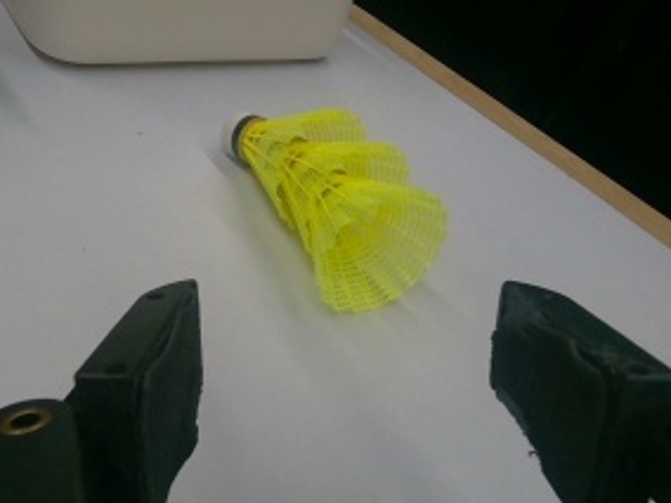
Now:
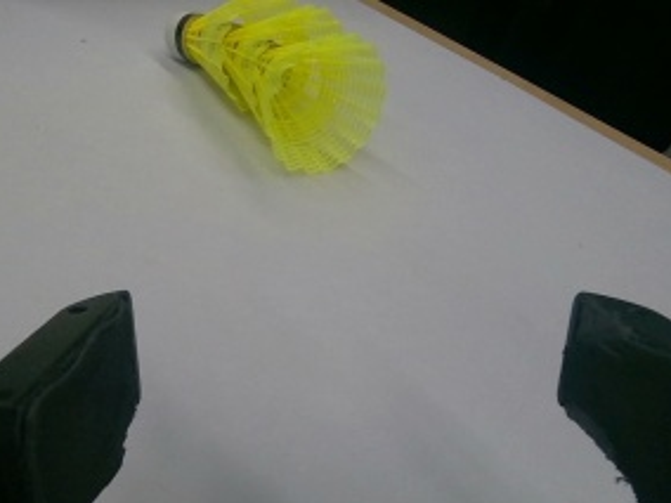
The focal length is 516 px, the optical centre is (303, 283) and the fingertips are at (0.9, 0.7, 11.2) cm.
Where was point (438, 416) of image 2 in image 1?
out of view
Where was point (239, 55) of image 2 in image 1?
[296, 183]
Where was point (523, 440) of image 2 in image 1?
out of view
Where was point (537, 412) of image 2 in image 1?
out of view
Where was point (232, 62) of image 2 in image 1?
[288, 185]
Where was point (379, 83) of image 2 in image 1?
[439, 226]
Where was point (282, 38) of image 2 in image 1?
[345, 167]
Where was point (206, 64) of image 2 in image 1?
[260, 175]
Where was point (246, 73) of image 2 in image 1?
[302, 206]
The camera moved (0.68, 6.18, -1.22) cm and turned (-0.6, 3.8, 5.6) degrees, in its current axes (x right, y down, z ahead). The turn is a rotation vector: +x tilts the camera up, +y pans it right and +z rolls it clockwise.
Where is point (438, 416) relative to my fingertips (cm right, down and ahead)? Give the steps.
In image 1: out of view, so can't triangulate
Depth by eye ≈ 16.6 cm
Right of the camera = (x − centre x) × depth / focal length = (438 − 303) × 16.6 / 516 = 4.3 cm
Down from the camera = (y − centre y) × depth / focal length = (416 − 283) × 16.6 / 516 = 4.3 cm
From the fingertips = (right, down, depth) − fingertips = (4.3, 4.3, 16.6) − (0.9, 0.7, 11.2) = (3.4, 3.6, 5.4) cm
Would closing now pinch that exact spot? no
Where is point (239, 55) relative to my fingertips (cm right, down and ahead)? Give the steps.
In image 1: (296, 183)
Lens distortion: small
Without the rotation = (296, 183) rotated by (0.6, -3.8, -5.6) degrees = (252, 180)
Disparity in y = 180 − 55 = 125 px
Pixels from centre = 180 − 283 = -103 px
Depth = (focal length × move down − pixels from centre × move ahead) / disparity = (516 × 6.18 − (-103) × (-1.22)) / 125 = (3188.88 − 125.66) / 125 = 3063.22 / 125 = 24.5 cm
Right of the camera = (x − centre x) × depth / focal length = (239 − 303) × 24.5 / 516 = -3.0 cm
Down from the camera = (y − centre y) × depth / focal length = (55 − 283) × 24.5 / 516 = -10.8 cm
From the fingertips = (right, down, depth) − fingertips = (-3.0, -10.8, 24.5) − (0.9, 0.7, 11.2) = (-3.9, -11.5, 13.3) cm
Would closing now pinch that exact spot? no
